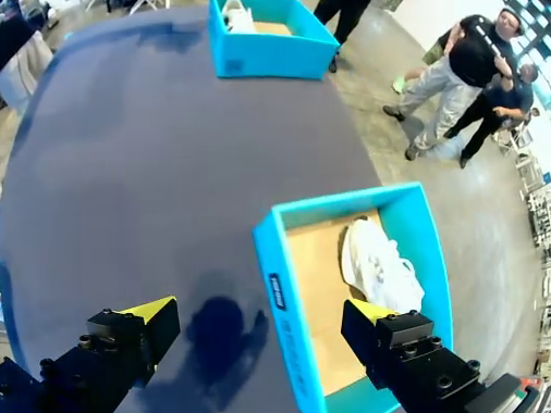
Q: Can you measure the spot at pixel (235, 399) to the spot at pixel (278, 228)? (Unit: cm)
A: Roughly 32.3 centimetres.
Q: What is the distance between the camera and the spot at pixel (272, 221)? (Unit: cm)
A: About 28.0 centimetres from the camera.
Q: Can you measure the spot at pixel (228, 393) to the spot at pixel (217, 139)? (Unit: cm)
A: It comes to 49.3 centimetres.
